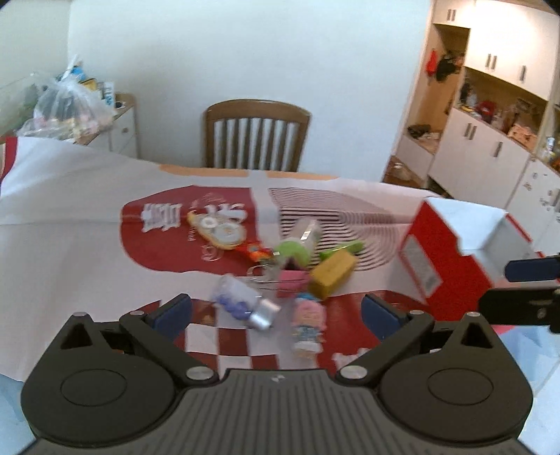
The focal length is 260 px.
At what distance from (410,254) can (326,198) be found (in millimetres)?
196

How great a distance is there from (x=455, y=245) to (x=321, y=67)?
1003 mm

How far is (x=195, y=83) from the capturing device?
922mm

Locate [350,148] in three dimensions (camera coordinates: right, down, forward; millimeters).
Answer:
(372, -432, 1256)

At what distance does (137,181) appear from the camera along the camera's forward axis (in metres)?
0.458

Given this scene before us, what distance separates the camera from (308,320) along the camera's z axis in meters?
0.262

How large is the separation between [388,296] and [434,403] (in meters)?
0.317

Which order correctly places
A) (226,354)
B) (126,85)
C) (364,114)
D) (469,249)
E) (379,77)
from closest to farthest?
(226,354), (469,249), (126,85), (379,77), (364,114)

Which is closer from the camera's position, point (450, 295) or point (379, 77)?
point (450, 295)

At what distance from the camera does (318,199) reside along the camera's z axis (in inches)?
19.36

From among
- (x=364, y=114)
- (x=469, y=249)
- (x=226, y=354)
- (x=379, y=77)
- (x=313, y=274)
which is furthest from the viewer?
(x=364, y=114)

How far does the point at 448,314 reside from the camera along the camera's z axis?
0.285 m

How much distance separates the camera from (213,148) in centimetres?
105.0

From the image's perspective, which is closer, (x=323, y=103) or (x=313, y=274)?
(x=313, y=274)

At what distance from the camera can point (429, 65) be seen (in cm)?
214.8

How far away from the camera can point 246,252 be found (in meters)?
0.349

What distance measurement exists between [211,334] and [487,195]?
237.3 centimetres

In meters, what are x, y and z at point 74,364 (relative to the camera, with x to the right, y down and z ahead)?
(-0.057, 0.037, 0.050)

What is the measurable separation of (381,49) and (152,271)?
126.1 cm

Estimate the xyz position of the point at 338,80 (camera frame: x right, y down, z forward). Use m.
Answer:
(0.276, -0.686, 1.014)

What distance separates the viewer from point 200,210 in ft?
1.284

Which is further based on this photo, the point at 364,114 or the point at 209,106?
the point at 364,114

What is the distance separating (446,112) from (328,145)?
2.005 meters
